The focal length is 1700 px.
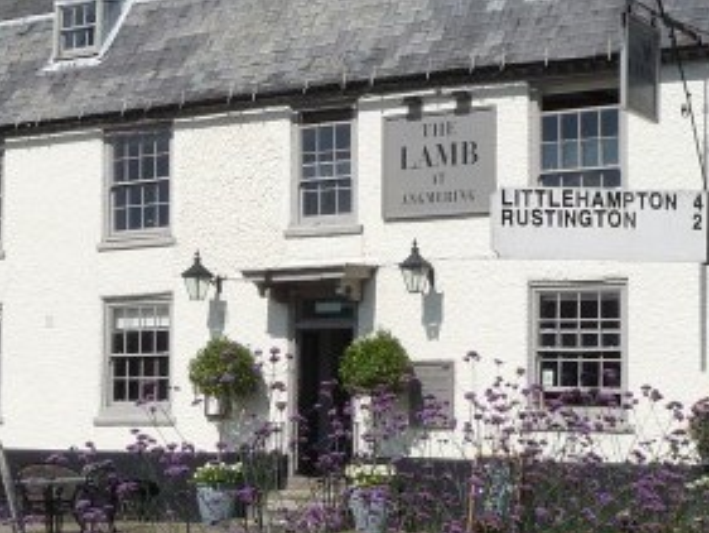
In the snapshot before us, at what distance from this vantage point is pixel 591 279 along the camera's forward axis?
73.5 ft

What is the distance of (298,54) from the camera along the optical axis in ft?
82.6

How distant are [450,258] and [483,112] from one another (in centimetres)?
204

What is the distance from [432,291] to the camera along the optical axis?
23330 millimetres

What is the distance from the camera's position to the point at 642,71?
18.4 metres

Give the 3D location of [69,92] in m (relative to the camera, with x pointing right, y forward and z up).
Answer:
(-4.61, 27.50, 2.81)

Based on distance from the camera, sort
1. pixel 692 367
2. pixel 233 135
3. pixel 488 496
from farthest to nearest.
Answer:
1. pixel 233 135
2. pixel 692 367
3. pixel 488 496

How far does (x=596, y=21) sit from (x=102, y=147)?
27.5 ft

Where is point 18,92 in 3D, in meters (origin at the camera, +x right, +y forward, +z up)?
(-5.57, 28.23, 2.89)

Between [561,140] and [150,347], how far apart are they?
24.0ft

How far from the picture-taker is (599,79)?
2249 centimetres

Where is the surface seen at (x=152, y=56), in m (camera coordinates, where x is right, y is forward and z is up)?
(-3.21, 27.10, 3.32)

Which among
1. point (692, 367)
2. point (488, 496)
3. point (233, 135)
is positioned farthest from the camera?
point (233, 135)

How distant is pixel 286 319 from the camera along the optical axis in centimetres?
2474

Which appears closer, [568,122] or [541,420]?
[541,420]

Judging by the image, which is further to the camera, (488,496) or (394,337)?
(394,337)

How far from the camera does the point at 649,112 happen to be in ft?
53.0

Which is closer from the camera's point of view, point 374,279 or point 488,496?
point 488,496

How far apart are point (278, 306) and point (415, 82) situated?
3.86 meters

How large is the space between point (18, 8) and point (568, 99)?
11576mm

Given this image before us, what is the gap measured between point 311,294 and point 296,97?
2861 millimetres

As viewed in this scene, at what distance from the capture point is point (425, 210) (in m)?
23.5

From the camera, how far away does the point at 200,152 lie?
84.3 feet
